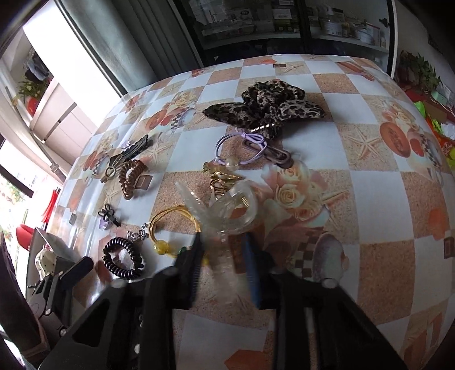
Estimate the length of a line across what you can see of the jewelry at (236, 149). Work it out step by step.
Real size ≈ 5.4 cm
Edges: (214, 159), (264, 137)
Size in the image = √((264 − 214)² + (159 − 137)²) = 55 px
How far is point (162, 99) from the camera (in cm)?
30.9
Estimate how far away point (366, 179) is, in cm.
11.6
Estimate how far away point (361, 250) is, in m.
0.096
